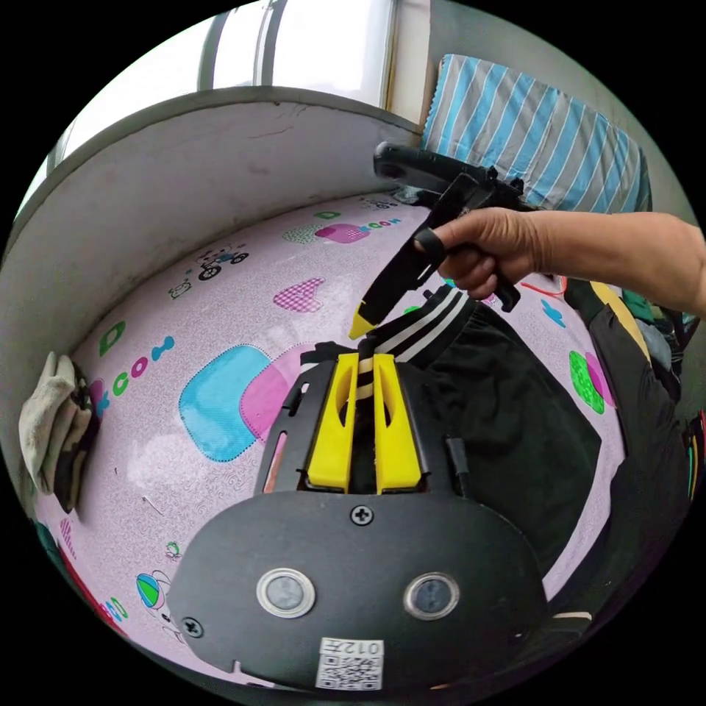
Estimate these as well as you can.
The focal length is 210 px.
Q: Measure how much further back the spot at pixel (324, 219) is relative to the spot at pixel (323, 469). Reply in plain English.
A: Looks like 21.7 inches.
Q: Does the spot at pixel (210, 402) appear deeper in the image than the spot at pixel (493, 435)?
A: Yes.
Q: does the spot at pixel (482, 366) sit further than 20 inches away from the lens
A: No.
